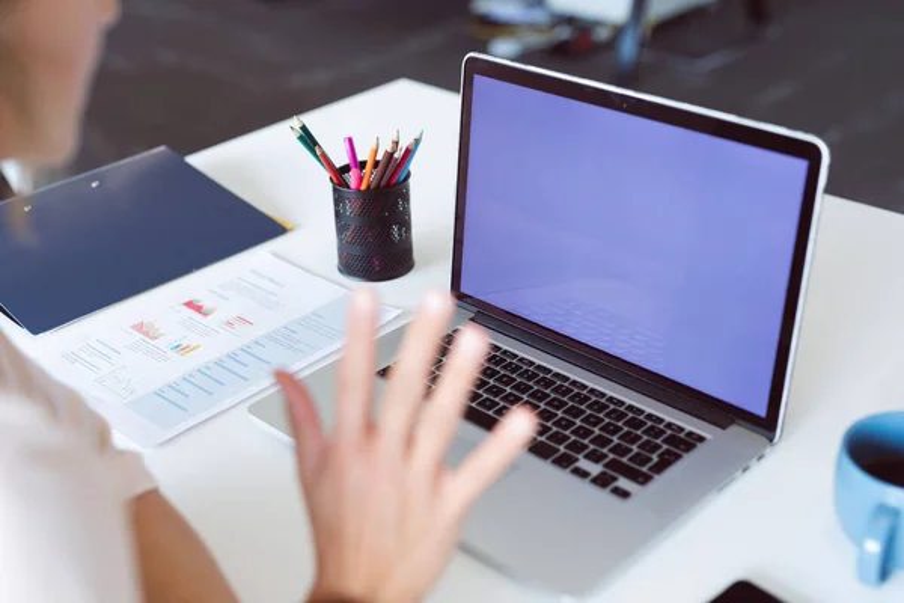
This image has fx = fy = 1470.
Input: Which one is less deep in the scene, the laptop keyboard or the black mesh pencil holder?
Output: The laptop keyboard
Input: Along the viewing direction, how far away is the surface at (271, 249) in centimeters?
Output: ~130.7 cm
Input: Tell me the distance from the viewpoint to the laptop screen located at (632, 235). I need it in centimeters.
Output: ~105.7 cm
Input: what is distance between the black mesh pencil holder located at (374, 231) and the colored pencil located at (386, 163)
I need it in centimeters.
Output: ~5.8 cm
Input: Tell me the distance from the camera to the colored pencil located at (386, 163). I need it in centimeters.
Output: ~122.5 cm
